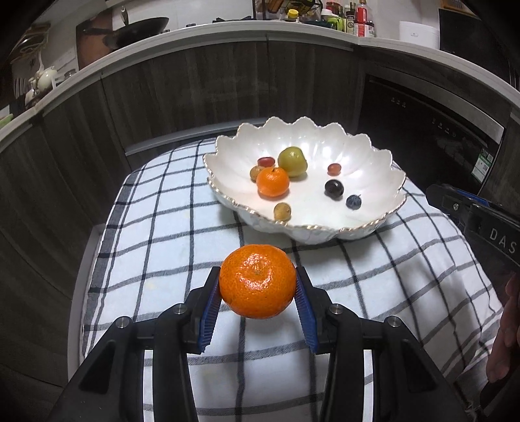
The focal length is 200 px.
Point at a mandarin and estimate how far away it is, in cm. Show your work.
Position in the image: (257, 277)
Edges: (218, 281), (296, 281)
Size in pixels = 296 - 218 = 78 px
True size: about 4.1 cm
Distance = focal length * true size / size in pixels = 200 * 4.1 / 78 = 10.5 cm
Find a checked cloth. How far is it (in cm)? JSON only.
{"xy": [416, 270], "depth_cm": 18.7}
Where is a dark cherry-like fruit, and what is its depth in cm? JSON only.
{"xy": [334, 189], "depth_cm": 26.4}
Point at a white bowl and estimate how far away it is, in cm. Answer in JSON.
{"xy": [320, 218], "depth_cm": 25.0}
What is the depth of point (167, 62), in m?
0.447
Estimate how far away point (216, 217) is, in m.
0.268
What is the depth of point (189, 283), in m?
0.200
